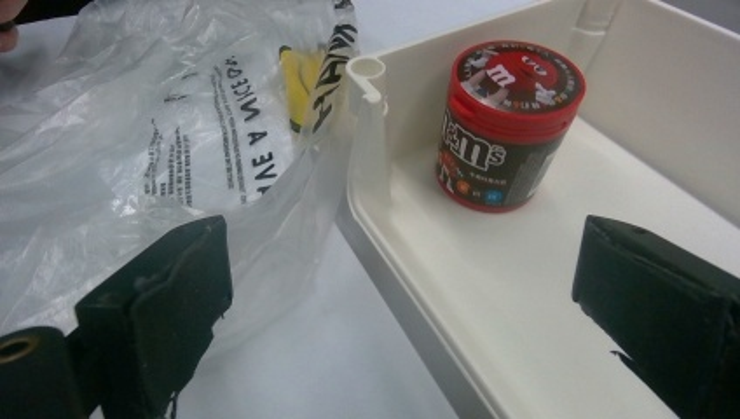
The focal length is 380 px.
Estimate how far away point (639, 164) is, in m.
0.25
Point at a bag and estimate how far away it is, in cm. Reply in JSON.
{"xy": [131, 131], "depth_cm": 25.8}
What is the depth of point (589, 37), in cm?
24.8
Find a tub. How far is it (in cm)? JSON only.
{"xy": [510, 123], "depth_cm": 17.2}
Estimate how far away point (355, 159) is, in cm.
19.0
